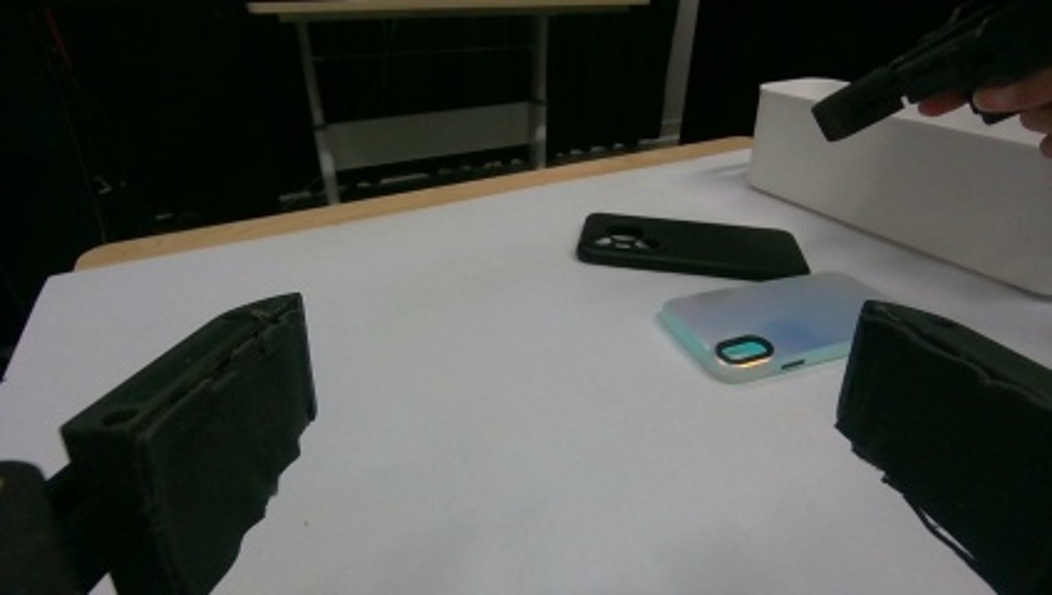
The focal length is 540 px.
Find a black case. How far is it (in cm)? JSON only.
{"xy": [626, 241], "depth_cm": 41.0}
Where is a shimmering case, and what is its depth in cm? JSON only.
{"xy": [772, 328], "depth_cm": 31.5}
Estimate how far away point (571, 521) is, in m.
0.213
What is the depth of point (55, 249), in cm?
119.9
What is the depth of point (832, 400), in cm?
27.4
